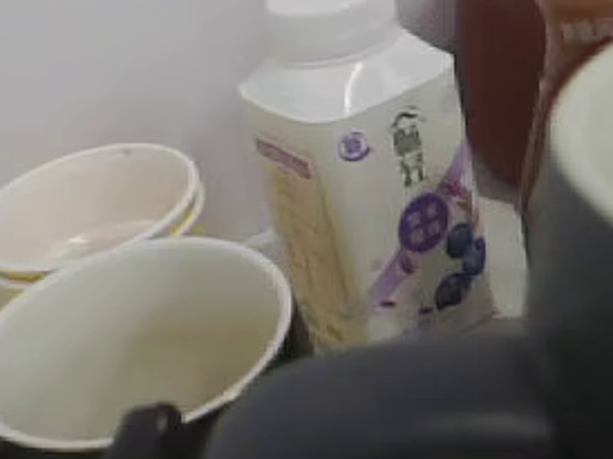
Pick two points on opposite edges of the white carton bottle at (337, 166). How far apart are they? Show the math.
Physical span ≈ 6.6 cm
Endpoints: (265, 188), (462, 129)
Span in the image = √((462 - 265)² + (188 - 129)²) = 206 px
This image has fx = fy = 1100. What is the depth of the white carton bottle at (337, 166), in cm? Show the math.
Depth = focal length × physical span / span in the image = 1100 × 6.6 / 206 = 35.2 cm
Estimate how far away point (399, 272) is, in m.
0.348
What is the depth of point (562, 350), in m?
0.079
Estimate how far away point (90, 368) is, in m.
0.297
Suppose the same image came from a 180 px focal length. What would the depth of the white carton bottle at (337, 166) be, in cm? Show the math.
Depth = focal length × physical span / span in the image = 180 × 6.6 / 206 = 5.8 cm
